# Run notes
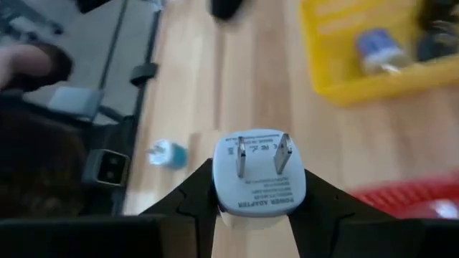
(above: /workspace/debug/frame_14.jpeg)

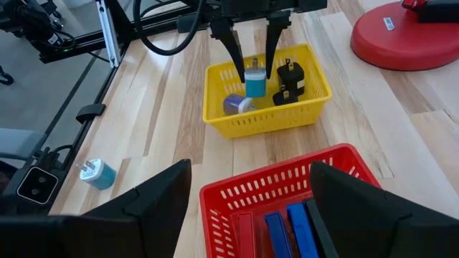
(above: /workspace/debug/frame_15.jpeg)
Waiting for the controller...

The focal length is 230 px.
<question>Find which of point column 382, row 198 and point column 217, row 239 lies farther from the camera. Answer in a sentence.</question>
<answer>The farther one is point column 217, row 239.</answer>
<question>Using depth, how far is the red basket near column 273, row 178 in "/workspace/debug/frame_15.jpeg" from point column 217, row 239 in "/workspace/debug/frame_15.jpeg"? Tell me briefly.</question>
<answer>Best guess: 77 mm.</answer>
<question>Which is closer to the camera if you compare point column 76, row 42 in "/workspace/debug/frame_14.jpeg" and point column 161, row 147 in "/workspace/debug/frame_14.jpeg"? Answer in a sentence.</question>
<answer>The nearer one is point column 161, row 147 in "/workspace/debug/frame_14.jpeg".</answer>
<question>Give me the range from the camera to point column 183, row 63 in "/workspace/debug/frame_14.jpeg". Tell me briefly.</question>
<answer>Estimated at 365 mm.</answer>
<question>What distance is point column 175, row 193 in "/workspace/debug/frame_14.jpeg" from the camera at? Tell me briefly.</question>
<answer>Close to 72 mm.</answer>
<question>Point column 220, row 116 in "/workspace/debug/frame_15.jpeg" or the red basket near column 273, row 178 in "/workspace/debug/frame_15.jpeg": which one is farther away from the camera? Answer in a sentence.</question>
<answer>The more distant is point column 220, row 116 in "/workspace/debug/frame_15.jpeg".</answer>
